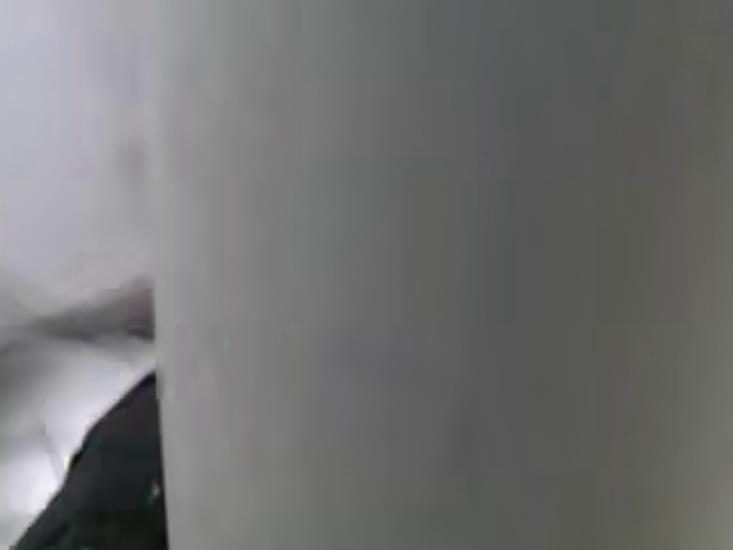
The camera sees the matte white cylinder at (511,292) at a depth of 5 centimetres.
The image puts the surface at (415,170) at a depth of 5 centimetres.
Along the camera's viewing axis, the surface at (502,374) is 5 centimetres out.
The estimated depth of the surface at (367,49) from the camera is 5 centimetres.
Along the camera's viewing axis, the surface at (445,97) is 5 centimetres out.
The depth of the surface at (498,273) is 5 centimetres.
